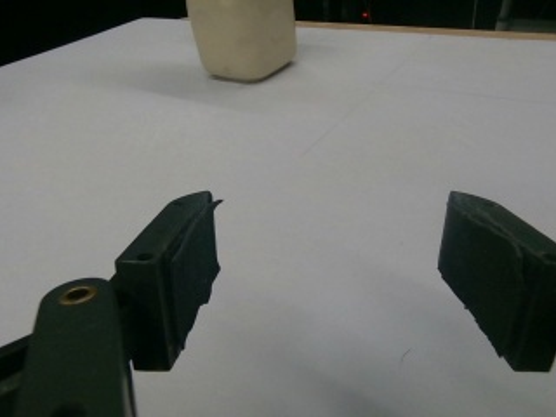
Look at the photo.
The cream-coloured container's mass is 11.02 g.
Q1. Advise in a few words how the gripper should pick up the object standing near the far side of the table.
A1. Grip its sides gently, keeping it upright

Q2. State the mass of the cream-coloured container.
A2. 11.02 g

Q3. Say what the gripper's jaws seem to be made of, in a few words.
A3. Dark plastic or rubber

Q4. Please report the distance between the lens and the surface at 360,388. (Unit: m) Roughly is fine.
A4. 0.13 m

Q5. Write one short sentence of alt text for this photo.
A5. An open dark gripper faces a cream-coloured container on a white tabletop.

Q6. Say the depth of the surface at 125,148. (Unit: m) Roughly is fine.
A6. 0.29 m

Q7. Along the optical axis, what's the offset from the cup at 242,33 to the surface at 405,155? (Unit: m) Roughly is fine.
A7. -0.09 m

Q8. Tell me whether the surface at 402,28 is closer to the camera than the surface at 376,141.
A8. no

